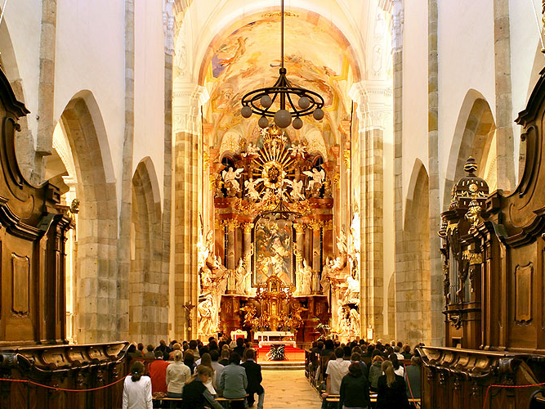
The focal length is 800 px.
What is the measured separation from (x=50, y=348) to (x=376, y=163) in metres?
17.1

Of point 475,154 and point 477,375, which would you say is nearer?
point 477,375

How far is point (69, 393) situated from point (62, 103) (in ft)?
15.7

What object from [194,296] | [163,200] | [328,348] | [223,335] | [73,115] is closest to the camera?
[73,115]

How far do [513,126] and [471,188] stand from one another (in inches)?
42.0

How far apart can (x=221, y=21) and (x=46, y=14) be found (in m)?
15.6

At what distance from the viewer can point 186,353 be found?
1057cm

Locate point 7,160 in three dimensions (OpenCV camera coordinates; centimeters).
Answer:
(-280, -46, 850)

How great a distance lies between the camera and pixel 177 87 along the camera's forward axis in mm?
25087

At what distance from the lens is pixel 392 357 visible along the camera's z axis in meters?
10.6

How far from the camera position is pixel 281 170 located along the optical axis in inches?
1468

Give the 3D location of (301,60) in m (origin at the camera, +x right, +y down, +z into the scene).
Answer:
(1.14, -5.61, 31.20)

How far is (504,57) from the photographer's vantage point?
1110 centimetres

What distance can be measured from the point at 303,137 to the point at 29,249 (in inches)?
1135

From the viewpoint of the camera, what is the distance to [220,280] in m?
32.2

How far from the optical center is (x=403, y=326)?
18.2m

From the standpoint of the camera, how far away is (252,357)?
1191 centimetres

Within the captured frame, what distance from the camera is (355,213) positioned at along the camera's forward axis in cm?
2709

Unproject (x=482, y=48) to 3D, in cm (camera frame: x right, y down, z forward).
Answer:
(322, -238, 1229)

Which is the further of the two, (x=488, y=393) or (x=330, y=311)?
(x=330, y=311)

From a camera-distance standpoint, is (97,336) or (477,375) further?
(97,336)

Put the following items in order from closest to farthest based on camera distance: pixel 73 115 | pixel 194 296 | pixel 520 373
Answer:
pixel 520 373 < pixel 73 115 < pixel 194 296

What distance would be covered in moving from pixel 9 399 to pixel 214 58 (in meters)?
22.9
